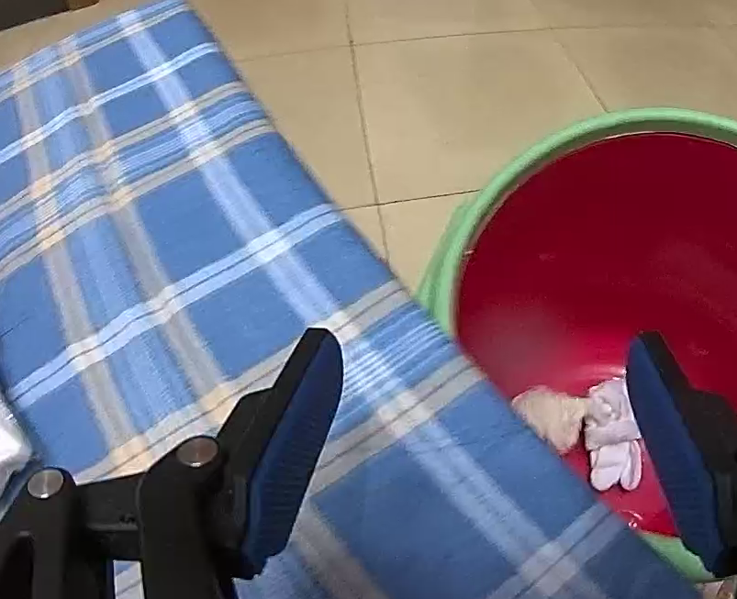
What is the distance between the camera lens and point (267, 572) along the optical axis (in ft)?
0.511

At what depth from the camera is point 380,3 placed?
1.323 metres

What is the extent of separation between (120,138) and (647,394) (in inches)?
10.38

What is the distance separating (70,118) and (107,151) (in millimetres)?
48

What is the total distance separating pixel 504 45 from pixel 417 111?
12.77 inches

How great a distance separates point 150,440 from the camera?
0.181 m

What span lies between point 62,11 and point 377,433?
1.895 meters

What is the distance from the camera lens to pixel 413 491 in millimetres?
166

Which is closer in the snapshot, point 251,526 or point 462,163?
point 251,526

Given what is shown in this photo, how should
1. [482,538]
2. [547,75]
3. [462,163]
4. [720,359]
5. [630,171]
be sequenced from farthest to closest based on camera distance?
[547,75], [462,163], [720,359], [630,171], [482,538]

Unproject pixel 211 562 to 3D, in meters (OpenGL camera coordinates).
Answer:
(-0.021, -0.034, -0.065)

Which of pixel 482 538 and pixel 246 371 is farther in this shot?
pixel 246 371

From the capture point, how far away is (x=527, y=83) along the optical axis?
3.653 feet

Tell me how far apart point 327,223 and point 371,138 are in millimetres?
876

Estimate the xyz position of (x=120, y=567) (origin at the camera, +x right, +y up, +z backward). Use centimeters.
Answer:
(-8.4, -9.0, -15.8)

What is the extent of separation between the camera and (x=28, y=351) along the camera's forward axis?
202 mm

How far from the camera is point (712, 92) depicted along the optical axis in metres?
1.072

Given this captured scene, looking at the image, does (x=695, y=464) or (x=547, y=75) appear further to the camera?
(x=547, y=75)

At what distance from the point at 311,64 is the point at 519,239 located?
103.7 cm

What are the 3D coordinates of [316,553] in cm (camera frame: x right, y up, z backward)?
(-1.9, -7.7, -15.8)

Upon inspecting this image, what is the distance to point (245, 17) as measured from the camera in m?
1.333

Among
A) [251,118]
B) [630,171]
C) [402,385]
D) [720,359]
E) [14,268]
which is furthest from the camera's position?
[720,359]

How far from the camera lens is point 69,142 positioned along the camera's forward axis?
0.870 ft
